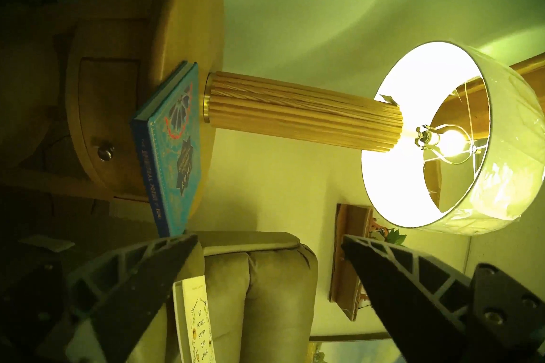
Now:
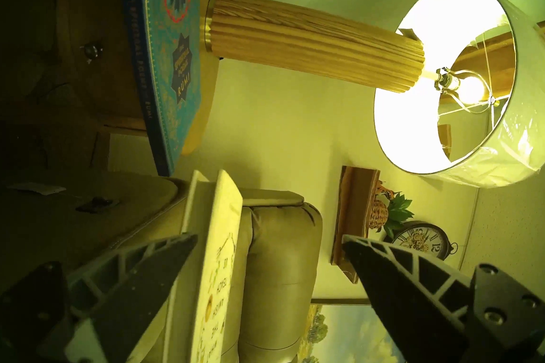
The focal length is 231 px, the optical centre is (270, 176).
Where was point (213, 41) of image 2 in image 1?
[210, 117]
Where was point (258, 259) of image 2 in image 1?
[255, 304]
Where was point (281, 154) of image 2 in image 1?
[277, 194]
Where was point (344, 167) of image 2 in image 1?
[338, 205]
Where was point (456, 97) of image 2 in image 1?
[437, 151]
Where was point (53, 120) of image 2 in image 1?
[59, 168]
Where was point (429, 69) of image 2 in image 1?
[408, 129]
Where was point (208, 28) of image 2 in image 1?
[206, 104]
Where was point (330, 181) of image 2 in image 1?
[326, 219]
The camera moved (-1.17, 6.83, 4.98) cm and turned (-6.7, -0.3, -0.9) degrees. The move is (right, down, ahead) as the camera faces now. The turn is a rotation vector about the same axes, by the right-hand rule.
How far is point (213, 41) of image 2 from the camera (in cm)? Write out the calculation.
Same point in image 1: (210, 117)
Lens distortion: too large to triangulate
Depth ≈ 39.5 cm
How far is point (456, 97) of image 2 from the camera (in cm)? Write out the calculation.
Same point in image 1: (437, 151)
Lens distortion: too large to triangulate
Depth ≈ 50.5 cm
